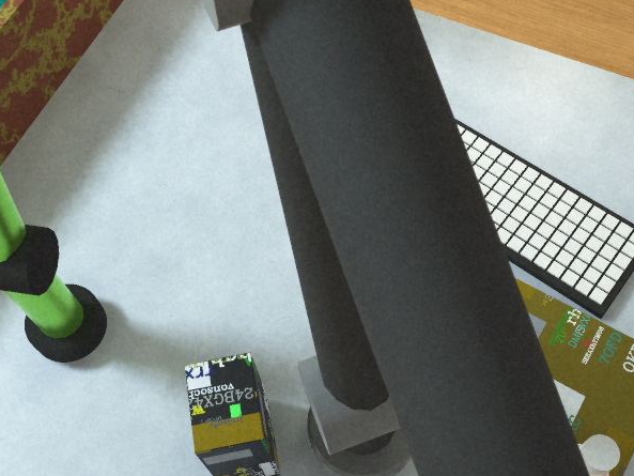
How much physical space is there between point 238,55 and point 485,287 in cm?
90.9

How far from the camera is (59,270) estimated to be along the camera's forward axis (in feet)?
3.451

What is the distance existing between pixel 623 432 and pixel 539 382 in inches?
24.64

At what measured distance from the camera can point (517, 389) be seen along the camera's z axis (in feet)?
1.125

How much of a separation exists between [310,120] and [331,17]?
0.044 meters

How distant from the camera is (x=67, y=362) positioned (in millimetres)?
990

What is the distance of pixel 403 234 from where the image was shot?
1.136ft

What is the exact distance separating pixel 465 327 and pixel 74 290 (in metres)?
0.744

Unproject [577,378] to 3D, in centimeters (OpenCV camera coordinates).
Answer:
(29.5, 15.8, 93.7)

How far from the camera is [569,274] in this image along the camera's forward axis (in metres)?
0.992

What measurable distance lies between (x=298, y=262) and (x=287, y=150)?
0.425 ft

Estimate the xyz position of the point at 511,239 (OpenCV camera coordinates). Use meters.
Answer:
(0.238, 0.001, 1.018)

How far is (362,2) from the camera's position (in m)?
0.354

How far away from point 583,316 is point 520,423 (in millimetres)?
671

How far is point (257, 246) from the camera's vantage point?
1052 mm

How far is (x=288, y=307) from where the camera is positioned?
3.318 feet

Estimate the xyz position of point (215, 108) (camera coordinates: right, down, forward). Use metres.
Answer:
(-0.139, -0.177, 1.153)

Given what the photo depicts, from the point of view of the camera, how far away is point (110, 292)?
103.4 centimetres
